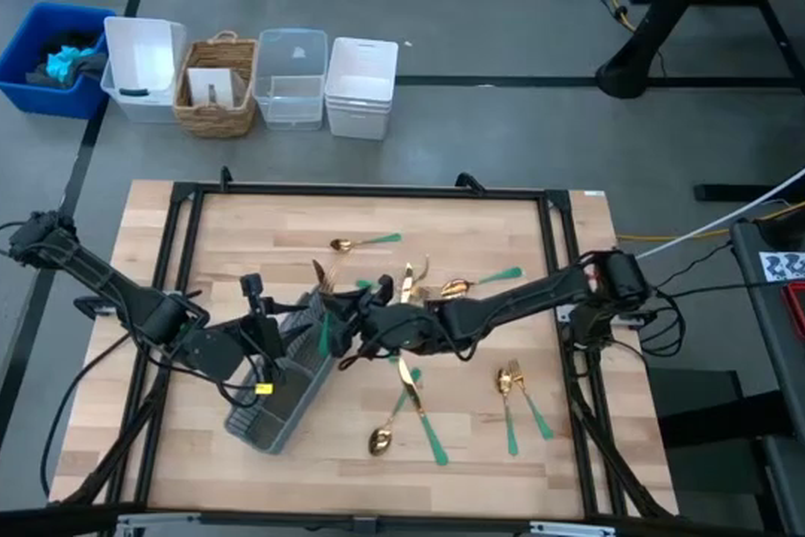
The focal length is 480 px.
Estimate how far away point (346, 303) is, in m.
0.800
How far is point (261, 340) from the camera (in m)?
0.679
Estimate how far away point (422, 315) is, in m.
0.683
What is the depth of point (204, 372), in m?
0.615
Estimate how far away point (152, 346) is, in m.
0.655
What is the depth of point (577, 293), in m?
0.658
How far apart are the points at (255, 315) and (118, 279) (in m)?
0.200
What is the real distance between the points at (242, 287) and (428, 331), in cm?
30.0
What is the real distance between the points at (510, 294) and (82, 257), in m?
0.620
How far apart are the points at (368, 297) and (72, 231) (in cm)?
47.5
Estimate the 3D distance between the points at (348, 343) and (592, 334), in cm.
47.5
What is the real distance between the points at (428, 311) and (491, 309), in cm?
9.4
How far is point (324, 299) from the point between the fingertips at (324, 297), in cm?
1.1
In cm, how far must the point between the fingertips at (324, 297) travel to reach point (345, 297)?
4.5
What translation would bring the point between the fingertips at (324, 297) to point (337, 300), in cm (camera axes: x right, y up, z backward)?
2.6, -0.3, 3.8
